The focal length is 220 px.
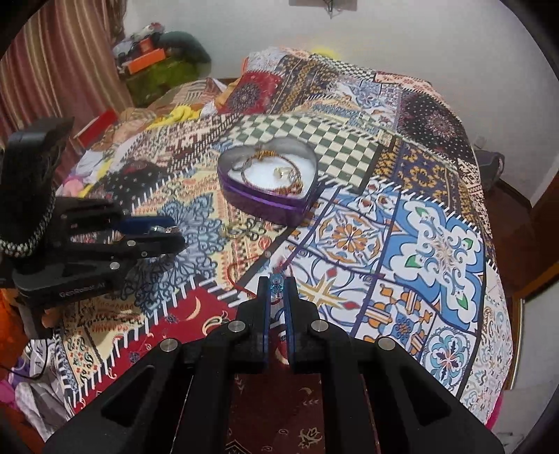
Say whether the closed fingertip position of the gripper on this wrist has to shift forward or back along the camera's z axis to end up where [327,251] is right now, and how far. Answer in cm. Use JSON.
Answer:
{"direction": "forward", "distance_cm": 4.6}

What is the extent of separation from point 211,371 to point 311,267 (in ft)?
0.39

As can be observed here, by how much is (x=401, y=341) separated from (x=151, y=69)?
5.794ft

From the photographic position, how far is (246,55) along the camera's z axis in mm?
1196

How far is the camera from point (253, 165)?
0.21 metres

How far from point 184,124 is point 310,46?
1.27m

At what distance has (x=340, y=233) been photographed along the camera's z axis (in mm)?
188

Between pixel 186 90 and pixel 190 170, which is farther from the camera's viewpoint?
pixel 186 90

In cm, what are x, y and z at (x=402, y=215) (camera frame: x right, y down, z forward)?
(13.5, -1.7, 19.5)

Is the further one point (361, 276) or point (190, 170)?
point (190, 170)

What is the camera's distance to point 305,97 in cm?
49.1

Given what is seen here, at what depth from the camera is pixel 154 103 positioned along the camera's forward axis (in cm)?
94.7

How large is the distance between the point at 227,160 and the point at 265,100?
1.424 feet

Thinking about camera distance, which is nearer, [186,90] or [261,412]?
[261,412]

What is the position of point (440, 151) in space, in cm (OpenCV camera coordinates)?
(42.5, -20.3, 39.5)

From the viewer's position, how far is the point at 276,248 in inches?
6.94

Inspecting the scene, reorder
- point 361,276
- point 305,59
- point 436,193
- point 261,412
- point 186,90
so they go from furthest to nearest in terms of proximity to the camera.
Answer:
1. point 186,90
2. point 305,59
3. point 436,193
4. point 361,276
5. point 261,412

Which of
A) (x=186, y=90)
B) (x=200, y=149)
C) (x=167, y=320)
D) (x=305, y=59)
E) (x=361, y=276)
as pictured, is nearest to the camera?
(x=167, y=320)

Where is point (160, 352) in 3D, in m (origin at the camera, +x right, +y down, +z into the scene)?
(-0.041, 0.044, 0.062)

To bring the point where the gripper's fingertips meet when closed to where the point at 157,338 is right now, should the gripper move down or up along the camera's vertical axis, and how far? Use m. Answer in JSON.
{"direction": "down", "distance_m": 0.036}

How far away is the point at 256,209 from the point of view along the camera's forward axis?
0.19 meters

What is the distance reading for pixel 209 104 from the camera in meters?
0.67

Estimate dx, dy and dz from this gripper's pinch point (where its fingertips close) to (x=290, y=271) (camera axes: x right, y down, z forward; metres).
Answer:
(0.013, -0.006, 0.031)

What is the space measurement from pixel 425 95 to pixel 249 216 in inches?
27.11

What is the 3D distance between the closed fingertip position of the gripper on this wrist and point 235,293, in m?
0.03

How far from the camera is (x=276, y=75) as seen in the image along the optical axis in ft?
1.70

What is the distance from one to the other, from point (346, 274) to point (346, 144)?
0.19m
